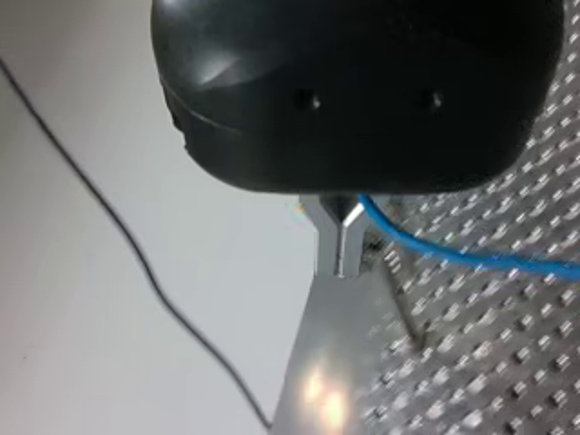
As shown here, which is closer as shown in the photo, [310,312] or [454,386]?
[454,386]

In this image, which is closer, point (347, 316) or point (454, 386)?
point (454, 386)

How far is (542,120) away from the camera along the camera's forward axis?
382mm

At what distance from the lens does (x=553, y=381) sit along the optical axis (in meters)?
0.296

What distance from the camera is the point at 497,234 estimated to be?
349 mm

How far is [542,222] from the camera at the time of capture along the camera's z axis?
0.344 m

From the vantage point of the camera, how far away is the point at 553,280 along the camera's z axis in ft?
1.063

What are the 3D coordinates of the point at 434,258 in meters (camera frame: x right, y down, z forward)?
(0.093, 0.026, 0.353)

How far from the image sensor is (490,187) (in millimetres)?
367

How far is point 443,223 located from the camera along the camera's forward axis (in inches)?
14.31

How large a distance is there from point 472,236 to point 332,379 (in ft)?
0.418

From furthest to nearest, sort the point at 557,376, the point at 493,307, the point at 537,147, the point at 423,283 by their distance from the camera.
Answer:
the point at 537,147 > the point at 423,283 > the point at 493,307 > the point at 557,376

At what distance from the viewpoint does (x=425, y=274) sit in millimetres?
349

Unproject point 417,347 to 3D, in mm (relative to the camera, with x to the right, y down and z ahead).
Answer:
(77, 78, 327)

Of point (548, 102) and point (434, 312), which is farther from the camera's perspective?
point (548, 102)

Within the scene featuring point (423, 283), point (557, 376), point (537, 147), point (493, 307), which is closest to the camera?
point (557, 376)

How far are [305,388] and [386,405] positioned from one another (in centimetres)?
5.1

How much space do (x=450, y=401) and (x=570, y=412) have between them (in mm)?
61

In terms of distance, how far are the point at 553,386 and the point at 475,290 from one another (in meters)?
0.068

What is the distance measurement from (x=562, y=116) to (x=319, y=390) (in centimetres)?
24.7

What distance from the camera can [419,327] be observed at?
0.333 m

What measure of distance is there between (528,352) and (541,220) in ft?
0.284

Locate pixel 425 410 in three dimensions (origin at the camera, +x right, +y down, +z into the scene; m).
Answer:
(0.076, 0.109, 0.308)
